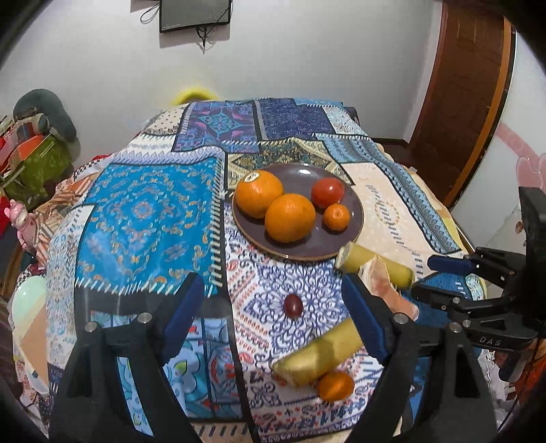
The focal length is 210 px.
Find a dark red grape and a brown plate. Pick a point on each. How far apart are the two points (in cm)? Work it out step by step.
Dark red grape: at (293, 305), depth ≈ 20.3 cm
Brown plate: at (300, 173), depth ≈ 36.3 cm
Offset across the image ≈ 17.2 cm
Depth offset = 36.3 - 20.3 = 16.0 cm
Distance = √(offset across the image² + depth offset²) = √(17.2² + 16.0²) = 23.5 cm
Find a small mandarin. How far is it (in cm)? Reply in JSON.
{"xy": [335, 385], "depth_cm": 13.3}
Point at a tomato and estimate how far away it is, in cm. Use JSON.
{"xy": [327, 192], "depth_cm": 29.0}
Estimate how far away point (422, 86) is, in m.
1.381
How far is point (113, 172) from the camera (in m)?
0.307
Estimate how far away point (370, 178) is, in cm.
39.9
